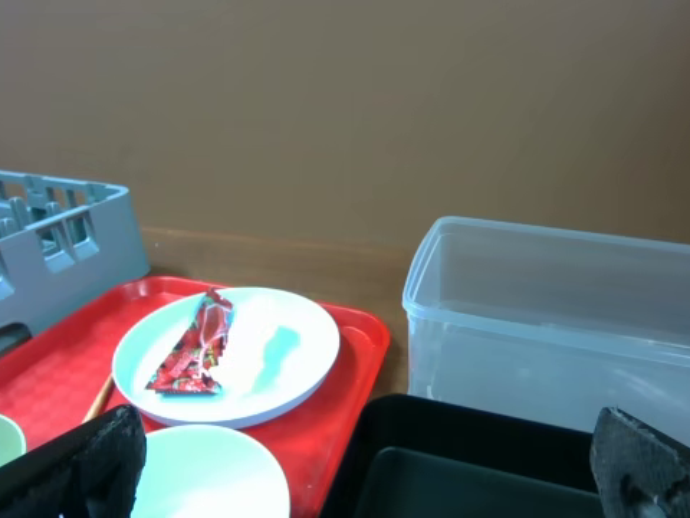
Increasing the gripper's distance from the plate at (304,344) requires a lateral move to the right.
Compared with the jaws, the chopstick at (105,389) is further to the left in the image.
